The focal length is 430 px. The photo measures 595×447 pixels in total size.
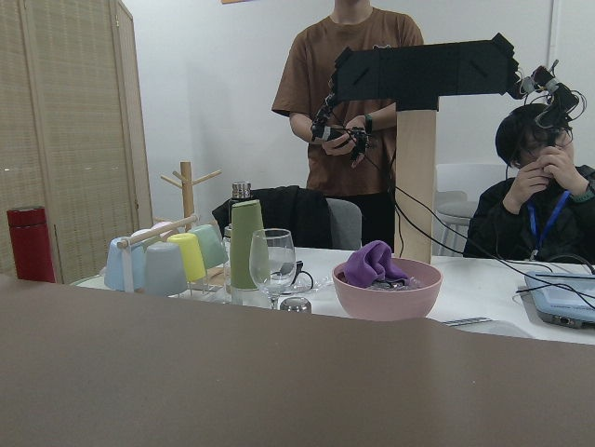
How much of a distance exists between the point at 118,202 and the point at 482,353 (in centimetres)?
172.7

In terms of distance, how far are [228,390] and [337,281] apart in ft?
1.16

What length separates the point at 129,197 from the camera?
1.93m

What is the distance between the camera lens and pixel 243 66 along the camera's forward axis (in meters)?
2.49

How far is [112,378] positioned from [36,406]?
0.07 meters

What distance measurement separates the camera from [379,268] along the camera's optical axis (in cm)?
78.6

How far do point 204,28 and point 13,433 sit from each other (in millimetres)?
2524

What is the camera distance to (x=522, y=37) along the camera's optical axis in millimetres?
2071

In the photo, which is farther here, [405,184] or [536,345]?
[405,184]

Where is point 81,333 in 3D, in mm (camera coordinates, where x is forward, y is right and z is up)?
(561, -282, -140)

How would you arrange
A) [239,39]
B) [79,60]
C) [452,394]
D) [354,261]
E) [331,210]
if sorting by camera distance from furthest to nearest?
[239,39] > [79,60] > [331,210] > [354,261] > [452,394]

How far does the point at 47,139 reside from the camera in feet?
5.10

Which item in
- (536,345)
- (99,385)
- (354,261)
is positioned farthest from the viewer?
(354,261)

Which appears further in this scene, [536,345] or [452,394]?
[536,345]

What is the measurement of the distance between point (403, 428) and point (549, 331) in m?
0.52

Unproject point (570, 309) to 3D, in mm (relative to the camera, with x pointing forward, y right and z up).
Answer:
(770, 486, -149)

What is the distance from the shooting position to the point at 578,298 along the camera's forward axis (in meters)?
0.81

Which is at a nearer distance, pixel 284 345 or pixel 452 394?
pixel 452 394

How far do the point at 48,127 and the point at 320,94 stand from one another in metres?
0.99

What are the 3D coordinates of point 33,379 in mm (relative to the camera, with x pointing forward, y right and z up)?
(460, -282, -164)

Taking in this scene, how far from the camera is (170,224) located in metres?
0.87

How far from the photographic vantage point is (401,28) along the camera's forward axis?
1483 millimetres

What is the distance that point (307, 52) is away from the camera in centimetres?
159.4
